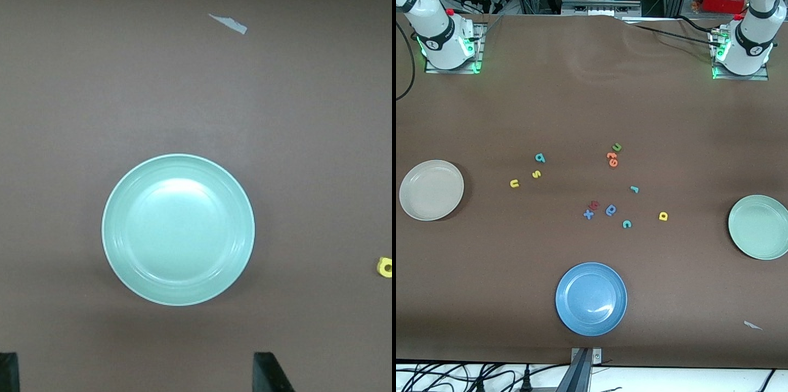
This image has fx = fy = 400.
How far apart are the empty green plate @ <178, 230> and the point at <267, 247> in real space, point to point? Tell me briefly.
My estimate is 0.123 m.
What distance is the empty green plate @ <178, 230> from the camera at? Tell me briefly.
The depth is 0.532 m.
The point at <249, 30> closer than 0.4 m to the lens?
No.
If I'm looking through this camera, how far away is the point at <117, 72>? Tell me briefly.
It's about 0.533 m away.
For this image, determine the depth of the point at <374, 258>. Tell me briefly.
That's 0.554 m.
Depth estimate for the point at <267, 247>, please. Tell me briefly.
Around 0.546 m.
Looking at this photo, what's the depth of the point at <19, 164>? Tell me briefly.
It's about 0.526 m away.
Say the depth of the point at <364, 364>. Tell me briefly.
Around 0.554 m.
